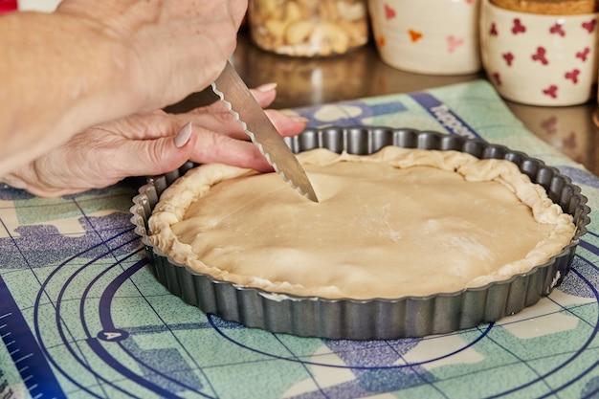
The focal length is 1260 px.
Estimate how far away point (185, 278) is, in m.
0.747
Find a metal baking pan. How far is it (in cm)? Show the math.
Position in the image: (372, 310)
Edge pixels: (158, 279), (583, 233)
Size in the image = √((583 - 158)² + (279 - 233)²) = 427 px
Actual size ≈ 24.6 cm
Depth = focal length × actual size / size in the image = 1260 × 24.6 / 427 = 72.6 cm
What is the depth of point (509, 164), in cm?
86.9
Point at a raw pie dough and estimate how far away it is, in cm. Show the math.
Position in the image: (362, 224)
Edge pixels: (149, 227), (571, 221)
Size in the image = √((571 - 149)² + (227 - 221)²) = 422 px
Actual size ≈ 26.6 cm
Depth = focal length × actual size / size in the image = 1260 × 26.6 / 422 = 79.4 cm
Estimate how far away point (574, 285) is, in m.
0.773
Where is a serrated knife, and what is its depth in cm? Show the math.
Position in the image: (261, 130)
Edge pixels: (221, 73), (314, 201)
Size in the image = √((314 - 221)² + (201 - 73)²) = 158 px
Actual size ≈ 10.1 cm
Depth = focal length × actual size / size in the image = 1260 × 10.1 / 158 = 80.5 cm
